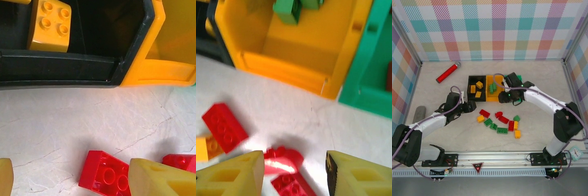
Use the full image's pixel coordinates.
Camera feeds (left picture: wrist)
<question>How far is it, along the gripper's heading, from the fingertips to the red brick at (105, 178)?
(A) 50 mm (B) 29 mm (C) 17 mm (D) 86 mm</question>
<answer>A</answer>
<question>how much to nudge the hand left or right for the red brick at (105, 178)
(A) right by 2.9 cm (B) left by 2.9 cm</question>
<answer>A</answer>
